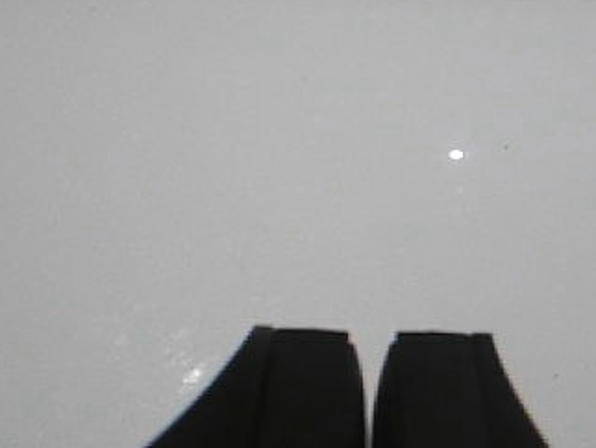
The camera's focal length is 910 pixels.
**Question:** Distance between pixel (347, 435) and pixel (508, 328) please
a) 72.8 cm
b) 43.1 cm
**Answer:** b) 43.1 cm

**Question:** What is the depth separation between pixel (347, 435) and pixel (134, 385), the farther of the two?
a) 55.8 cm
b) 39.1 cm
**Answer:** b) 39.1 cm

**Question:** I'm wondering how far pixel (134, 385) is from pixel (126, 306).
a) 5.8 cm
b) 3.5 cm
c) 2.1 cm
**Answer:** a) 5.8 cm

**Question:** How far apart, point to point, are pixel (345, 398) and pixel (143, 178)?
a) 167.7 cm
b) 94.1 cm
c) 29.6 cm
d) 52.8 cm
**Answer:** d) 52.8 cm

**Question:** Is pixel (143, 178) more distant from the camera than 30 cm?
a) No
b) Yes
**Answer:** b) Yes

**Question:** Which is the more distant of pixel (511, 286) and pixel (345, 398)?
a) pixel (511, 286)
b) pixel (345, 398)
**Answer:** a) pixel (511, 286)

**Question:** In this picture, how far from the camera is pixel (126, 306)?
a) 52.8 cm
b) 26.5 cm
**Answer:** a) 52.8 cm

